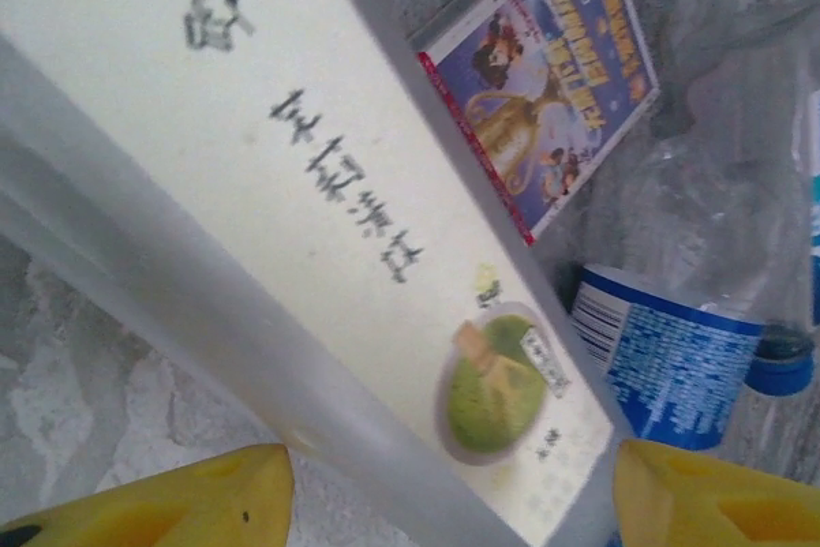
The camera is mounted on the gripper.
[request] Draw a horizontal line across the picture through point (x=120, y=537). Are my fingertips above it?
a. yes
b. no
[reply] a
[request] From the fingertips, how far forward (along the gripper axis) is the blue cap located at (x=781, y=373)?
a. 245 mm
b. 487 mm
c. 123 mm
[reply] c
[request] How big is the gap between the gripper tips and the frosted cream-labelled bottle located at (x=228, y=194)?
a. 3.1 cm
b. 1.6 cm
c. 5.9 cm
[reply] c
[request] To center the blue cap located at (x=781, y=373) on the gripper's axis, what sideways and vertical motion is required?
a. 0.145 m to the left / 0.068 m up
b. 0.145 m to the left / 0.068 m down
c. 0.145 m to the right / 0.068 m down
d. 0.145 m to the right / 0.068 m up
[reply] c
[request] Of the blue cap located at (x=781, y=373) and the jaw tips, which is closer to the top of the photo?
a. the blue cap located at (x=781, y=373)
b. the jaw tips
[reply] a
